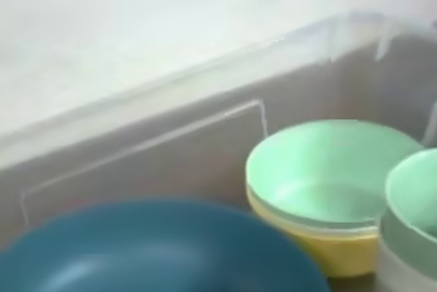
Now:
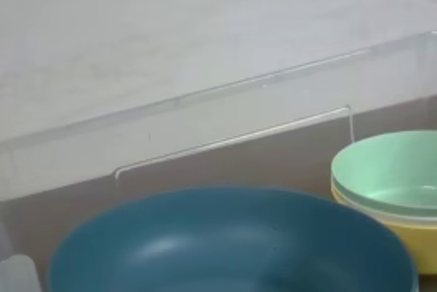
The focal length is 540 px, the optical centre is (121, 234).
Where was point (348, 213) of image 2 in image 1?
[264, 233]
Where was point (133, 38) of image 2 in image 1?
[28, 16]
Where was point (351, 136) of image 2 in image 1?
[264, 130]
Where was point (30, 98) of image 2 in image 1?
out of view
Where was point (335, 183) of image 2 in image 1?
[250, 190]
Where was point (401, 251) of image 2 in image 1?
[317, 277]
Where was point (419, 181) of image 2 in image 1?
[334, 172]
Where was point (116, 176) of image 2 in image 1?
[19, 200]
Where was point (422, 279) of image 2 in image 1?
[338, 281]
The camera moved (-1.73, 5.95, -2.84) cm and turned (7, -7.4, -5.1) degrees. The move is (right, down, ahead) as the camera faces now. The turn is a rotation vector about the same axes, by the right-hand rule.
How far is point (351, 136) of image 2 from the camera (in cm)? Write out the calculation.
In image 1: (264, 130)
Lens distortion: small
Without the rotation = (264, 130) rotated by (-7, 7.4, 5.1) degrees = (345, 211)
Parallax in y = 211 - 136 = 75 px
Pixels from centre = 211 - 234 = -23 px
Depth = (focal length * move down - pixels from centre * move ahead) / parallax = (540 * 5.95 - (-23) * (-2.84)) / 75 = (3213 - 65.32) / 75 = 3147.68 / 75 = 42.0 cm
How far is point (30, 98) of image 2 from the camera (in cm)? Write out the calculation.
In image 1: out of view, so can't triangulate
Depth ≈ 58.3 cm
